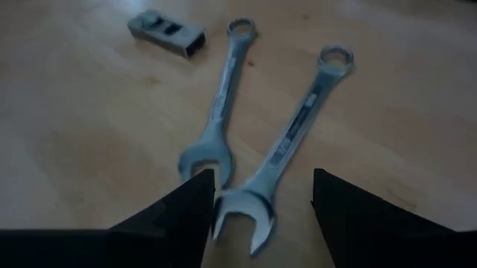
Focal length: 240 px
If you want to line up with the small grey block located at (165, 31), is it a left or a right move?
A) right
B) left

B

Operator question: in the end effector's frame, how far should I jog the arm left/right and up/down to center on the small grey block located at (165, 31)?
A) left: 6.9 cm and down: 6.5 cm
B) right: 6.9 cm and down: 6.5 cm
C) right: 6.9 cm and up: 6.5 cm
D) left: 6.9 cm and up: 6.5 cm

D

